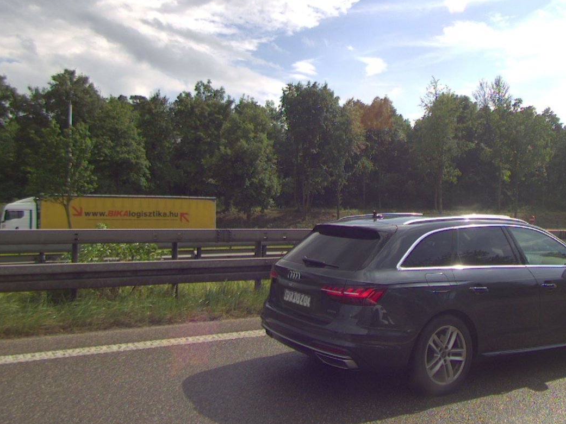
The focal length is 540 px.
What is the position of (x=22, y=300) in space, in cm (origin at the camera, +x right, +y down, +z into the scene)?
(-324, 106, 682)

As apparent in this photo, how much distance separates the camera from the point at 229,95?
61679 millimetres

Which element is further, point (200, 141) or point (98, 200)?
point (200, 141)

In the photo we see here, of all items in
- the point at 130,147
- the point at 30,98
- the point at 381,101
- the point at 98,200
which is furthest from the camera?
the point at 381,101

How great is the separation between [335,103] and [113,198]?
29194 mm

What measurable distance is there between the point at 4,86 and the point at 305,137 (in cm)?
3178

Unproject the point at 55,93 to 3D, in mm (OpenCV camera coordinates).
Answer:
(-23124, -11594, 55413)

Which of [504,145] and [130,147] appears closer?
[130,147]

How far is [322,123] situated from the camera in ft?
198

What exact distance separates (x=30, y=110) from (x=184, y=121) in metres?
15.7

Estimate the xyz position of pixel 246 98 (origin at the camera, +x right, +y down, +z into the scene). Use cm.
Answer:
(-435, -1319, 6477)

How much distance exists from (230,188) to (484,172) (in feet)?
139

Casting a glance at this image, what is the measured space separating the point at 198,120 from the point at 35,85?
58.4ft

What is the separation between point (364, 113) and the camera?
76057mm

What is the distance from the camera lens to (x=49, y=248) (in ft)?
30.2

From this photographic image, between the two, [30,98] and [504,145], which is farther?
[504,145]

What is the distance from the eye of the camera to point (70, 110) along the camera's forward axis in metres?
55.1

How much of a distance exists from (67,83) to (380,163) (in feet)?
144

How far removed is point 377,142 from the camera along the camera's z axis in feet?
251

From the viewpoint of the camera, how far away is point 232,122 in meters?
55.4

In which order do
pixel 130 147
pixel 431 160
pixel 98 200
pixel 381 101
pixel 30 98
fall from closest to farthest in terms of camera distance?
pixel 98 200 < pixel 130 147 < pixel 30 98 < pixel 431 160 < pixel 381 101

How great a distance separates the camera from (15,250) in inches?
354

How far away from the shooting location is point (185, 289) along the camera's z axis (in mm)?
7844
